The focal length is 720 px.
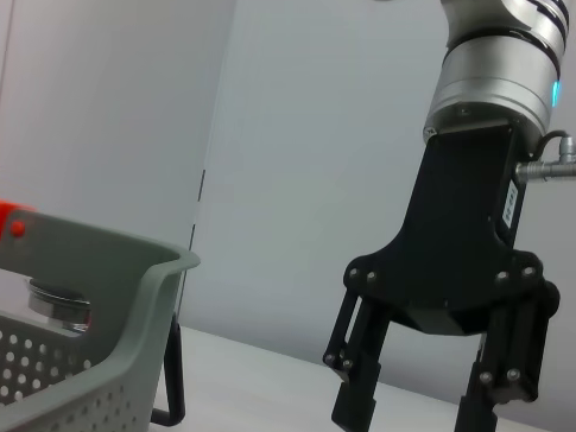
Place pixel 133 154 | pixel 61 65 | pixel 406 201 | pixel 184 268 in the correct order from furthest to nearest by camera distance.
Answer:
pixel 406 201, pixel 133 154, pixel 61 65, pixel 184 268

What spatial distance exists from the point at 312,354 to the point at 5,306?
416 mm

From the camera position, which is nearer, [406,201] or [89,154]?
[89,154]

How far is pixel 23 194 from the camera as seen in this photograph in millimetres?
630

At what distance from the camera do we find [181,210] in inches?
36.14

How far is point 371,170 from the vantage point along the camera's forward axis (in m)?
0.901

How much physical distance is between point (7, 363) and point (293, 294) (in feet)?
1.796

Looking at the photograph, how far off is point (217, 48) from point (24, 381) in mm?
601

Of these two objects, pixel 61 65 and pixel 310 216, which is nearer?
pixel 61 65

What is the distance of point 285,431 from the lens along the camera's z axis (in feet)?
2.120

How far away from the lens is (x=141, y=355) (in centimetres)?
30.5

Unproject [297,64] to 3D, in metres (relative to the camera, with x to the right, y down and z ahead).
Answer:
(0.012, -0.190, 0.912)

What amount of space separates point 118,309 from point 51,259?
0.050 metres

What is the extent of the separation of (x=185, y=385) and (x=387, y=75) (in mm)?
444

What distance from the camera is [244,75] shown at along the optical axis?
92.6 cm

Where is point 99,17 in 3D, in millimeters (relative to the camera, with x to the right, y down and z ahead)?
(-178, -188, 684)

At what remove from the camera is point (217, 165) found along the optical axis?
0.938m

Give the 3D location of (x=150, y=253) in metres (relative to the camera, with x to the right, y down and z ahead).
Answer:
(-0.072, 0.020, 0.376)

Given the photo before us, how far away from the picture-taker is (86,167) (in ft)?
2.330

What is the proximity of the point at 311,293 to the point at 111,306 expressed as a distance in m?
0.553

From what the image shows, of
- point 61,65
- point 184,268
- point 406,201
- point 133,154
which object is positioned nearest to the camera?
point 184,268

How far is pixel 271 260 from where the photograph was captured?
0.929 m

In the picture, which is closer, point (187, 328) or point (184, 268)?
point (184, 268)
